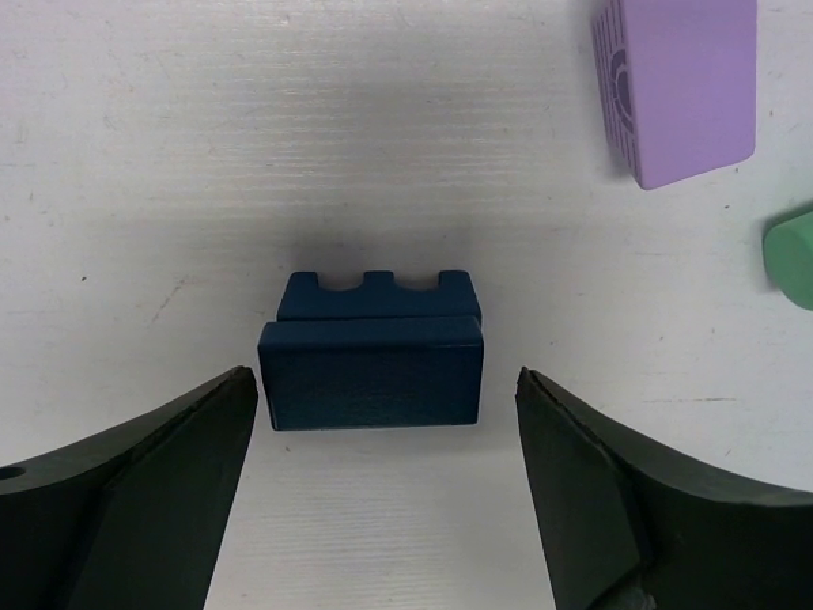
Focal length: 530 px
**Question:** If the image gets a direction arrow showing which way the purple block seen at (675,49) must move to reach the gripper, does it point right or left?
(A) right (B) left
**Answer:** B

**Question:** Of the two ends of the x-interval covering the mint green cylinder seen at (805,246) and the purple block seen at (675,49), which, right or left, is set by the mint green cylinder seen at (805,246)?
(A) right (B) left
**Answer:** A

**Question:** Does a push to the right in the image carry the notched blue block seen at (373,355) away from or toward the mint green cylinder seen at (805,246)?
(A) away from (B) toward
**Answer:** B

